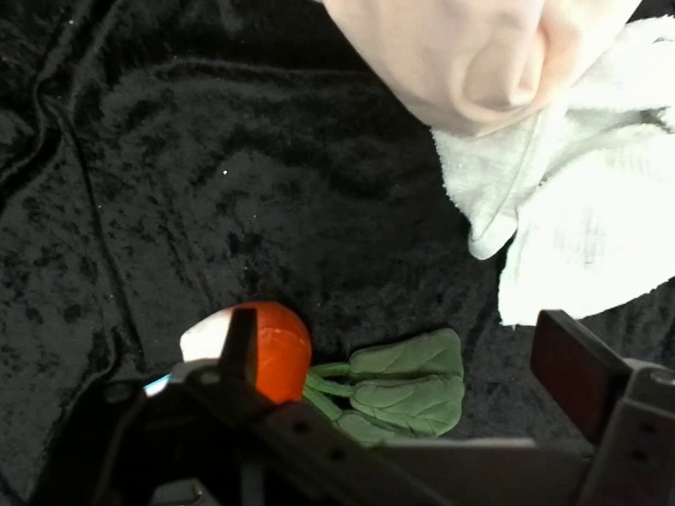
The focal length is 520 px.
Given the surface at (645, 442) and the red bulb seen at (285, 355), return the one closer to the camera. the surface at (645, 442)
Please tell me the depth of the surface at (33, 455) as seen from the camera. 0.362 metres
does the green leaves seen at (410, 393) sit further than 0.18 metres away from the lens yes
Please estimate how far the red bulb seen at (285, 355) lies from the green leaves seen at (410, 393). 0.114 metres
